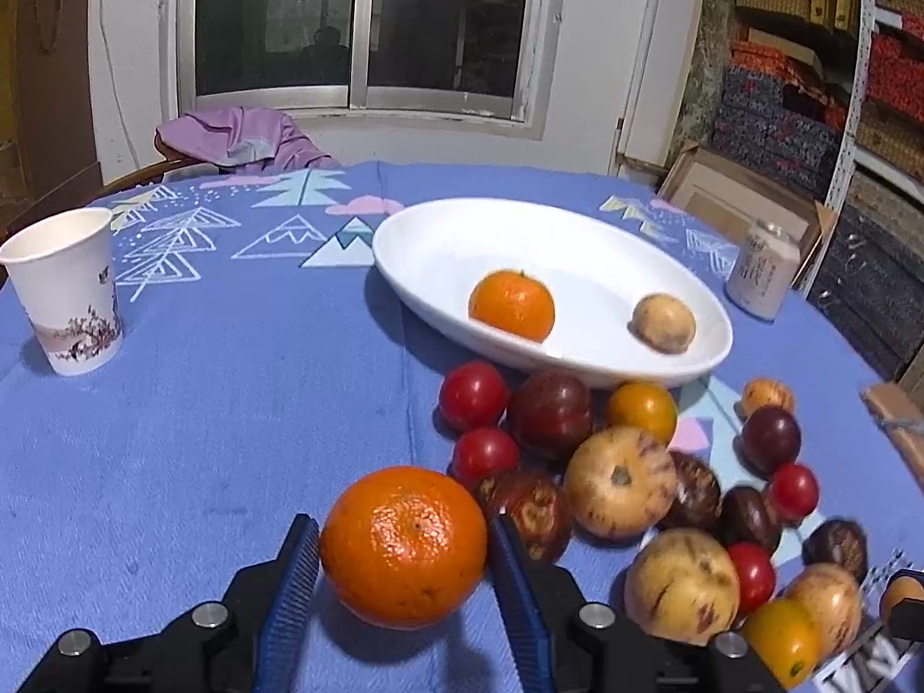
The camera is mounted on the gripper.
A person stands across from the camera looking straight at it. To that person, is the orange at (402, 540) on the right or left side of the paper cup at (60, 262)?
left
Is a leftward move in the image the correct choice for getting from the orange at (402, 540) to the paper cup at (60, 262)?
yes
